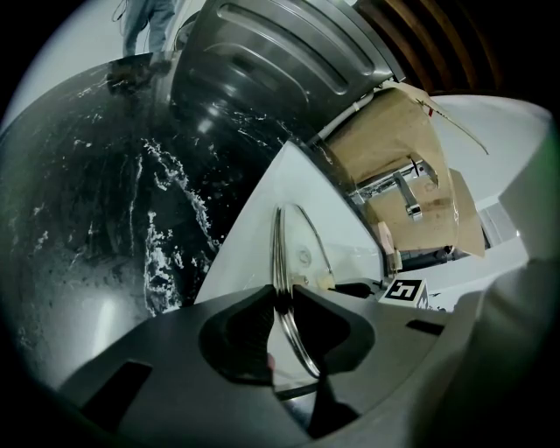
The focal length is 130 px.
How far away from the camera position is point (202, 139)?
84 mm

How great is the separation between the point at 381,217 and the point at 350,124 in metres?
0.324

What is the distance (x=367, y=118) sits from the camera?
0.277m

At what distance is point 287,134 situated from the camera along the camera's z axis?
17.3cm

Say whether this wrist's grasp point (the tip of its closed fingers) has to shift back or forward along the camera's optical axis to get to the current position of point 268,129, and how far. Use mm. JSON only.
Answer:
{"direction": "forward", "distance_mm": 36}

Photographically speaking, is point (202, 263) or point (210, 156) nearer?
point (202, 263)

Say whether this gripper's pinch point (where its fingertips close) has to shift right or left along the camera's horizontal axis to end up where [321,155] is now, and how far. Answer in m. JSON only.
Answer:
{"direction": "right", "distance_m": 0.070}

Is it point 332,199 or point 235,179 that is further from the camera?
point 332,199

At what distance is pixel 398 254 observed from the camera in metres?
0.451

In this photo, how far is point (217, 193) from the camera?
3.17 inches

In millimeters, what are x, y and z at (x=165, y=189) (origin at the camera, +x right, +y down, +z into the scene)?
(-65, -19, 60)

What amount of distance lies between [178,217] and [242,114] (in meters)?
0.140

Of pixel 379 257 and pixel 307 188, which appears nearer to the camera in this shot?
pixel 307 188

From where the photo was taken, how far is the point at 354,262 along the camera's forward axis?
1.195 ft

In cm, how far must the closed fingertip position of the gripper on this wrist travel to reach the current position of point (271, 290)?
2.2

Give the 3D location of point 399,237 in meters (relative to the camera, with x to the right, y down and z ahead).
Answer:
(0.461, 0.058, 0.410)

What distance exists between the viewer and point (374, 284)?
0.766ft

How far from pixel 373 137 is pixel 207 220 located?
39.5 centimetres

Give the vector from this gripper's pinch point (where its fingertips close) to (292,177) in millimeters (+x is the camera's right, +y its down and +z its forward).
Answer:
(17, -147, 152)

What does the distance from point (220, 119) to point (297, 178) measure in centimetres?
18.7

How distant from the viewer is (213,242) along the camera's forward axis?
7.0cm

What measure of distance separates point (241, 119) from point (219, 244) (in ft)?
0.446

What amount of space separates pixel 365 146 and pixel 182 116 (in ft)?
1.239

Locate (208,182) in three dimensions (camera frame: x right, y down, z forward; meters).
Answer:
(-0.047, -0.026, 0.079)

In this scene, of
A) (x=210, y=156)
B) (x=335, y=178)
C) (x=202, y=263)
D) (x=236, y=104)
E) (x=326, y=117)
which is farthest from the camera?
(x=326, y=117)

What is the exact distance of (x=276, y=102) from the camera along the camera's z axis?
20.1 cm

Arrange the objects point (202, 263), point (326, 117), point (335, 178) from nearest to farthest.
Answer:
point (202, 263)
point (335, 178)
point (326, 117)
